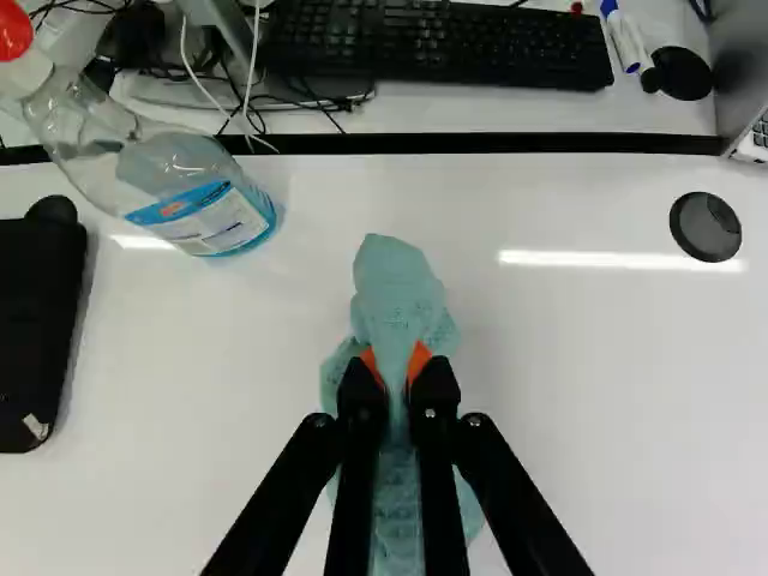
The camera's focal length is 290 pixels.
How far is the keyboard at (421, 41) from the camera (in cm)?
36.4
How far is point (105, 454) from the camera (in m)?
0.304
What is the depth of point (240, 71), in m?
0.355
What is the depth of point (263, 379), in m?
0.320
